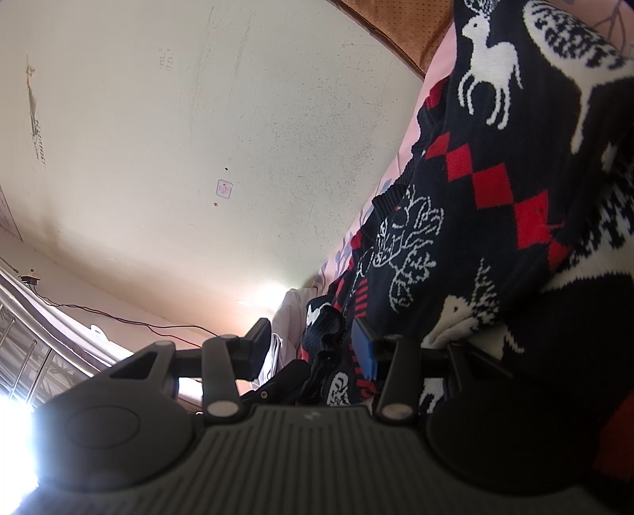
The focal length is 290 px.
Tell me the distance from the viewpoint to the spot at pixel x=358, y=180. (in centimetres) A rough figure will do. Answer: 38cm, roughly.
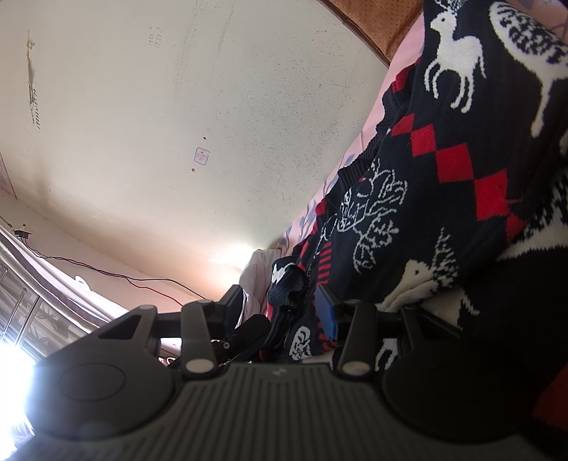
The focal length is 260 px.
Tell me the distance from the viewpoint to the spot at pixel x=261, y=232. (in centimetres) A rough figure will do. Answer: 54cm, roughly.
